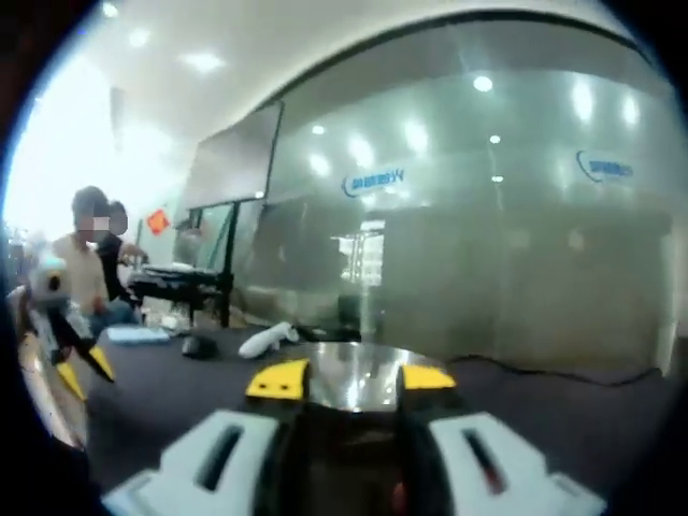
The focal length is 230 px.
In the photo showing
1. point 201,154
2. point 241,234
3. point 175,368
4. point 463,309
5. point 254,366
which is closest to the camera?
point 175,368

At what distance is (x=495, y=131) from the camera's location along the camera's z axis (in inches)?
20.13

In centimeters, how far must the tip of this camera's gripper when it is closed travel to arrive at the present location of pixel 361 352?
21.6

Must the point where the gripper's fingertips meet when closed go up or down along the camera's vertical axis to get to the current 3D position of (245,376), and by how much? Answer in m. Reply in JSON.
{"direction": "down", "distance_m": 0.153}

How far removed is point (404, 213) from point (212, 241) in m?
1.109

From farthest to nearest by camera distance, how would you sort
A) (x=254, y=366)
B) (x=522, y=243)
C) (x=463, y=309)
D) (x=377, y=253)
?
(x=377, y=253)
(x=463, y=309)
(x=522, y=243)
(x=254, y=366)

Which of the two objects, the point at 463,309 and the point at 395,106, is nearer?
the point at 463,309

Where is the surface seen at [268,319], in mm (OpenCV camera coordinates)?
(-418, 295, 1035)

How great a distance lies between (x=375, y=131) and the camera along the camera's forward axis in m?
0.772

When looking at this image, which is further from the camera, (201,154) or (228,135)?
(201,154)

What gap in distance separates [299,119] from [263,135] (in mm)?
566

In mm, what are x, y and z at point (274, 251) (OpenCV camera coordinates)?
(-375, -44, 1040)

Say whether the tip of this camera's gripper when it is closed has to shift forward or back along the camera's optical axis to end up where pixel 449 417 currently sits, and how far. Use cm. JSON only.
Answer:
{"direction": "back", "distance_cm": 7.0}

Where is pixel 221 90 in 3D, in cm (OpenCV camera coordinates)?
(-126.6, -164.0, 144.2)

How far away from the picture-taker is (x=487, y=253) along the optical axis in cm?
51.8

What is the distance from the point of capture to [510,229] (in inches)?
19.00

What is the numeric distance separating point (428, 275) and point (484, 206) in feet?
0.835

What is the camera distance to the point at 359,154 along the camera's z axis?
2.634 ft

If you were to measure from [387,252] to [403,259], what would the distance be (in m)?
0.060

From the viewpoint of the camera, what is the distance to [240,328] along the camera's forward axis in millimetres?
652

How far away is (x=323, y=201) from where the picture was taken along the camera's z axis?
884 mm

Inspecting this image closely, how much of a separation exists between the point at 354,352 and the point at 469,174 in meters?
0.566

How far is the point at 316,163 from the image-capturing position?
937 mm

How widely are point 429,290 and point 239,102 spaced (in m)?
2.291

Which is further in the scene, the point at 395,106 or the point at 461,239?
the point at 395,106

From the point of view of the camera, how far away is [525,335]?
1.391 feet

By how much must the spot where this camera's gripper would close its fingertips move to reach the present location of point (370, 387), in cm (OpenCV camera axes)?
(1.3, 11.9, 14.6)
